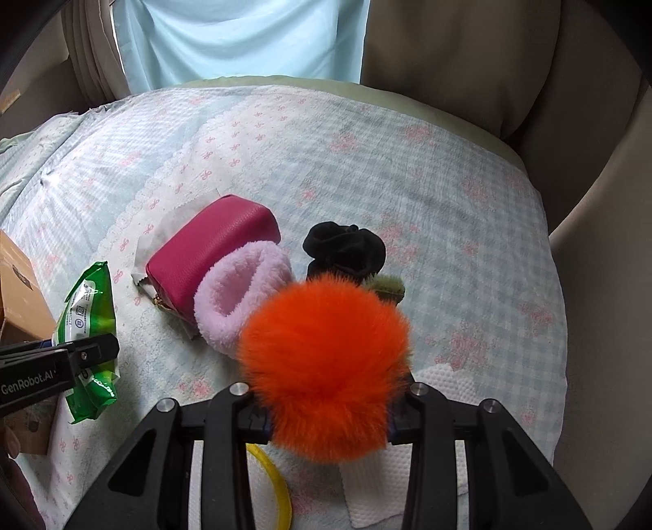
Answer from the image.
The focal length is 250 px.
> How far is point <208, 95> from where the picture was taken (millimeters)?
379 millimeters
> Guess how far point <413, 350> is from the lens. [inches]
6.6 inches
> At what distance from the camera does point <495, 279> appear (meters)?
0.198 meters
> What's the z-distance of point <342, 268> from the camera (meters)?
0.154 meters
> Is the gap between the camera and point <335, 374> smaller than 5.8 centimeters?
No
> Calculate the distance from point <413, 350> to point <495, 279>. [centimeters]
11.4 centimeters
